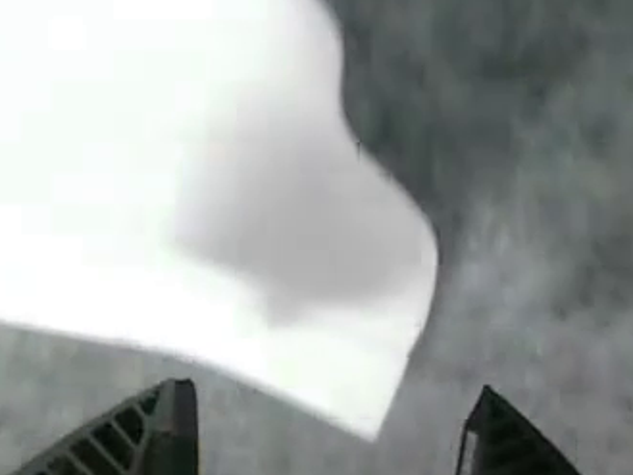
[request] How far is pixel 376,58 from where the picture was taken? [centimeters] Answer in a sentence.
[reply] The camera sees pixel 376,58 at a depth of 11.3 cm.
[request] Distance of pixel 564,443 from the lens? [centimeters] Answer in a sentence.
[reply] In this image, the depth of pixel 564,443 is roughly 15.7 cm.
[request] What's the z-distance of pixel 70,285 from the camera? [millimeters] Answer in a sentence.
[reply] Pixel 70,285 sits 141 mm from the camera.
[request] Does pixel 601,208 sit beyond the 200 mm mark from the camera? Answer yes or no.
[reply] No.
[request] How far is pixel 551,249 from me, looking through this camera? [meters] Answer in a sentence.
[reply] The z-distance from the camera to pixel 551,249 is 0.130 m.
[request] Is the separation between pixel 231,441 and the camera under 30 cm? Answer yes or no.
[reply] Yes.
